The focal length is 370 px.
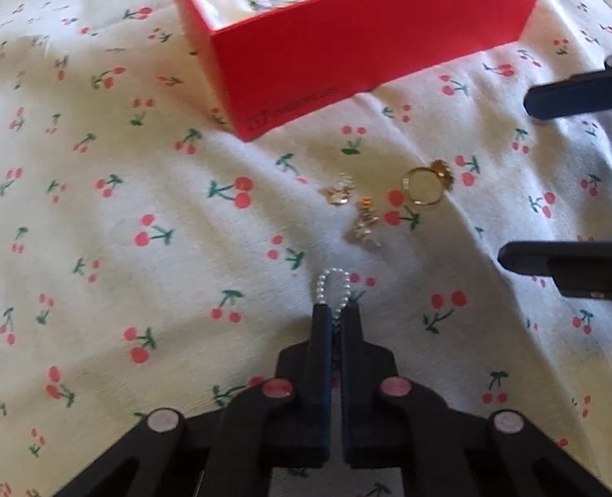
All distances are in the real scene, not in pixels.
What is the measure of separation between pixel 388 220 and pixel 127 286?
0.335 feet

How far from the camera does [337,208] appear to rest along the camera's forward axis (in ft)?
0.450

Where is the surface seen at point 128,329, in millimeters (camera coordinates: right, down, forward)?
(-65, 30, 121)

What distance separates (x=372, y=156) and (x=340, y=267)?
1.84 inches

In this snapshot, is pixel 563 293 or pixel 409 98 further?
pixel 409 98

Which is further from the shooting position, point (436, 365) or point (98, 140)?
point (98, 140)

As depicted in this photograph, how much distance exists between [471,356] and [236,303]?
8.5 centimetres

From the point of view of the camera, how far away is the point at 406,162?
0.139 meters

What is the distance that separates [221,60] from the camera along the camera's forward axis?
103 millimetres

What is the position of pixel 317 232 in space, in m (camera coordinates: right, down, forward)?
(0.004, -0.006, 0.134)

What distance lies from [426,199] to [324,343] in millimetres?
72

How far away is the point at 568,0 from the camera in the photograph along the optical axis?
0.177 m

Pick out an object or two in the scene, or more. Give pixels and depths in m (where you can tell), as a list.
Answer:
- red box (379,41): 0.126 m
- gold ring (423,186)
- small white pearl ring (334,283)

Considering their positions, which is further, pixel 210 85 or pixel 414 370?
pixel 210 85

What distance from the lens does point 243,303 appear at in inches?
4.87

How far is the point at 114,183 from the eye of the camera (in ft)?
0.448

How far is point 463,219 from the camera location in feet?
0.432

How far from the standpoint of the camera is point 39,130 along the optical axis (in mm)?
149
